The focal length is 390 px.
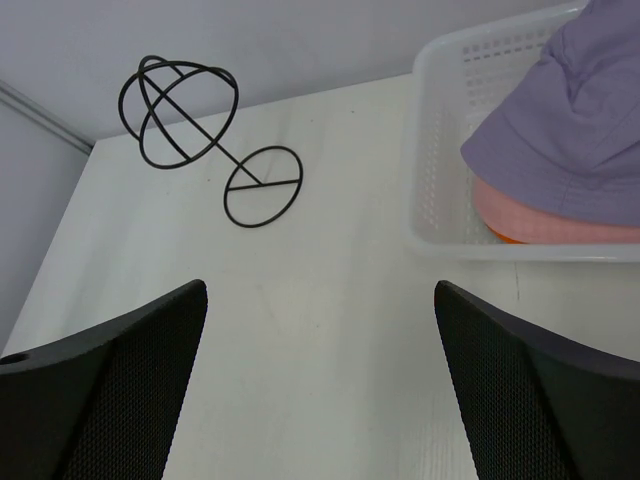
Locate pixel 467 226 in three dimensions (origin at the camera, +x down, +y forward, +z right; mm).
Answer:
(-19, 446, 163)

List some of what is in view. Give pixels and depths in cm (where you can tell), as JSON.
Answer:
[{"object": "pink hat", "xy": [540, 221], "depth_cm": 35.5}, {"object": "orange hat", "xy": [505, 237]}]

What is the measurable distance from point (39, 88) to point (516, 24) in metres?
0.85

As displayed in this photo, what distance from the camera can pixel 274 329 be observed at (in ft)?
1.65

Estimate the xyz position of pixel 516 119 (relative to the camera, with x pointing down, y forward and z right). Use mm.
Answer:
(-108, 340, 168)

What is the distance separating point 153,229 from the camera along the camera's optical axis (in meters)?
0.69

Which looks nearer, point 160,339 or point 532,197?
point 160,339

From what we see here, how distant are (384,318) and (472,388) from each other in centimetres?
33.9

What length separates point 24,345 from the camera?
0.72m

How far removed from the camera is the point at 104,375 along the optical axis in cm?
8.1

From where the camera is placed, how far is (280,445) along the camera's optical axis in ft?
1.45

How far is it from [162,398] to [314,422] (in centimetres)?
36.4

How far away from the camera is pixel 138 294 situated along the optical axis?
63.8 centimetres

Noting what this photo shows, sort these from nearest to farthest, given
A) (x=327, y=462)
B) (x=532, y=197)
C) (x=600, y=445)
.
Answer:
(x=600, y=445) < (x=532, y=197) < (x=327, y=462)

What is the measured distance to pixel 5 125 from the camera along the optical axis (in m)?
0.80

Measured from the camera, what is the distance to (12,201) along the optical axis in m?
0.81

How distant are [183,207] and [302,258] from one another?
272 millimetres

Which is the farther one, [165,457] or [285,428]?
[285,428]
